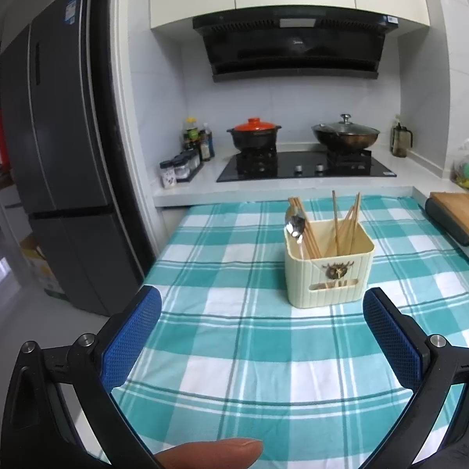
**Question:** For the fridge at 68,162, the stationary target, which direction must the red-lidded pot at 257,134 be moved horizontally in the image?
**Answer:** left

**Question:** I'm curious, is the red-lidded pot at 257,134 wider than 49 centimeters? Reply YES or NO.
**Answer:** NO

**Question:** right or left: where does the metal spoon at 294,217 have to go to get to the fridge at 68,162?
**Answer:** left

**Question:** Measured from the metal spoon at 294,217, is the red-lidded pot at 257,134 up or down in the camera frame?
**Answer:** up

**Question:** In terms of distance from the camera, is the metal spoon at 294,217 closer or farther than the red-lidded pot at 257,134?
**Answer:** closer

**Question:** Does the fridge at 68,162 lie closer to the camera than the metal spoon at 294,217, or farther from it?
**Answer:** farther

